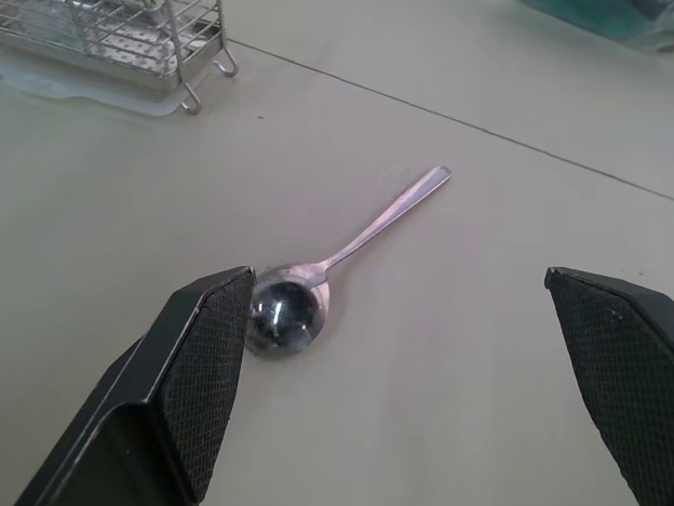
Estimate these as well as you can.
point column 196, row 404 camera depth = 6.8 centimeters.
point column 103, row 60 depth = 27.6 centimeters.
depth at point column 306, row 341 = 20.5 centimeters.
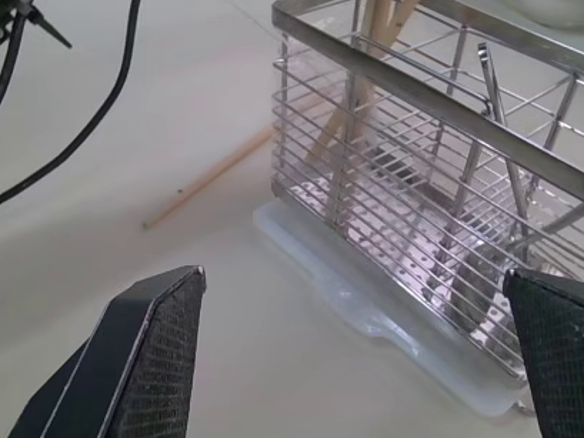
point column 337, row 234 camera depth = 36.7 centimeters.
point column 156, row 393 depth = 7.1 centimeters.
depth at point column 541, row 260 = 25.7 centimeters.
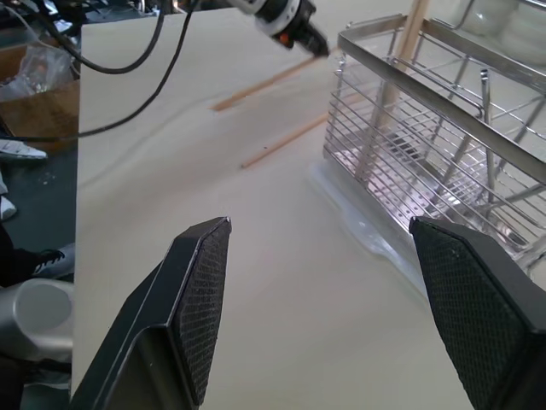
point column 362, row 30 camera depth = 27.5 centimeters.
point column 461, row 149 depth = 19.7 centimeters.
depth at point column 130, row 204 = 33.3 centimeters.
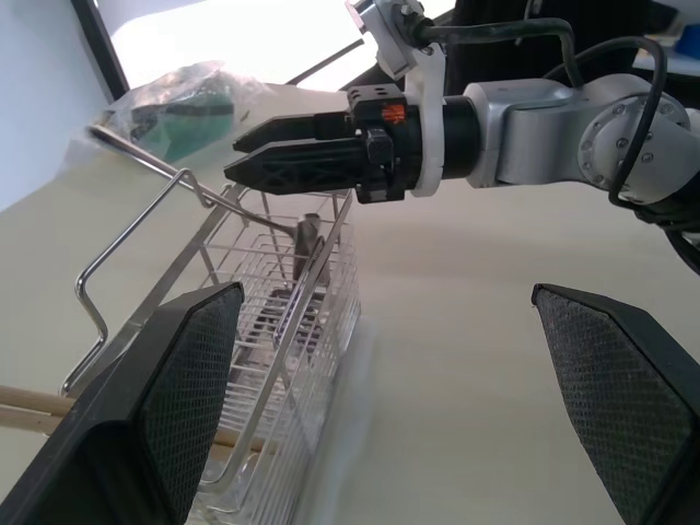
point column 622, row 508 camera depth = 7.0 centimeters.
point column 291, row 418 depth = 26.4 centimeters.
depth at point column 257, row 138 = 26.0 centimeters.
